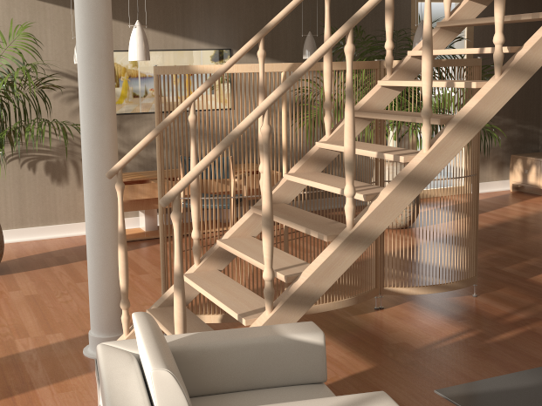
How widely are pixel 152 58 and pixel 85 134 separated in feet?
11.8

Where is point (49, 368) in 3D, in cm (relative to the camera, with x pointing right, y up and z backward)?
(-122, -92, -424)

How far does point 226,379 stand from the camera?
300cm

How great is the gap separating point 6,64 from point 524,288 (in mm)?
4268

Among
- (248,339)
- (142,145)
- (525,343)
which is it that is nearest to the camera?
(248,339)

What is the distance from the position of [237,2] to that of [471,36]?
3050 mm

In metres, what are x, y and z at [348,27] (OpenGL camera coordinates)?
(0.34, 0.78, -3.42)

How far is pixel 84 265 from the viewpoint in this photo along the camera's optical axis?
6439 millimetres

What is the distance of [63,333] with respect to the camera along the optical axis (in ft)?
15.8

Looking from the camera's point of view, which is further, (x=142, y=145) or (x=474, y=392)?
(x=142, y=145)

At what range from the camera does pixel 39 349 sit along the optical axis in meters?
4.53

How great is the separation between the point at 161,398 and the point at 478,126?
218 centimetres

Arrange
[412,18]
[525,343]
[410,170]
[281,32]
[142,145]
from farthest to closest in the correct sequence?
[412,18]
[281,32]
[525,343]
[142,145]
[410,170]

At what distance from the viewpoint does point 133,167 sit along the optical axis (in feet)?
25.4

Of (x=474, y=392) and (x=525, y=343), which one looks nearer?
(x=474, y=392)

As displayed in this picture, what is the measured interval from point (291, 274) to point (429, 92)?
1.07 metres

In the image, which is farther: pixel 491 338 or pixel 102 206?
pixel 491 338

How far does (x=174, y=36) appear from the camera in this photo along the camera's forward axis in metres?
7.73

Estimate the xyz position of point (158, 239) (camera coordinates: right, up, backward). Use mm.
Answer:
(-1079, -346, -7379)

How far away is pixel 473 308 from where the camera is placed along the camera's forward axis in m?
5.23

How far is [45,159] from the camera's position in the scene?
290 inches

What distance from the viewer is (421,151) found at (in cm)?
375

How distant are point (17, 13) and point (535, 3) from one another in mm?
6243
